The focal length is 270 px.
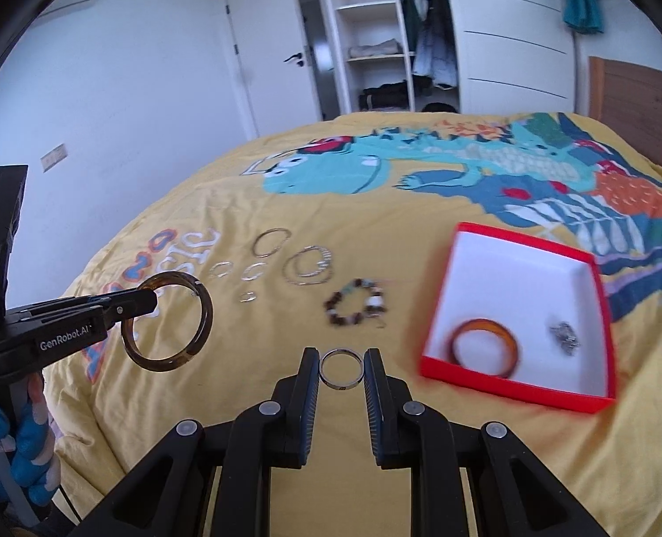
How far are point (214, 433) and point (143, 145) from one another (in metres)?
1.960

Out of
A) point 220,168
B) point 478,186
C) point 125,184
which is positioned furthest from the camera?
point 125,184

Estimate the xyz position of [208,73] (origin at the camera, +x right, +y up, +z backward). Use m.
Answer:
(-1.025, 1.648, -1.672)

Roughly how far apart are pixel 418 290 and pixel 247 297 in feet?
0.718

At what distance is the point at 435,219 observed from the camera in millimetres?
399

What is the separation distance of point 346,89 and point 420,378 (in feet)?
5.215

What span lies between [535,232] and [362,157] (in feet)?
1.550

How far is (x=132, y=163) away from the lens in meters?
1.304

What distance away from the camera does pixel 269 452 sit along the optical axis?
0.060m

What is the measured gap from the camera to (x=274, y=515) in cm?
14.4

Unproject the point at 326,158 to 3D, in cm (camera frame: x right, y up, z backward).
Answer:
(-1.5, 30.6, -71.3)

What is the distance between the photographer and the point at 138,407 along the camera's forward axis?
0.754 ft

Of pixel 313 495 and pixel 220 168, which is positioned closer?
pixel 313 495

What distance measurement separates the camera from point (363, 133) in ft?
2.823

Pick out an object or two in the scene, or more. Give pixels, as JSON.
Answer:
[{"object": "small silver ring", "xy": [340, 369]}]

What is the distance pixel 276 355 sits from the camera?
0.891 ft

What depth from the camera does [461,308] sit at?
0.269 m

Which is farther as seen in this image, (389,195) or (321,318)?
(389,195)
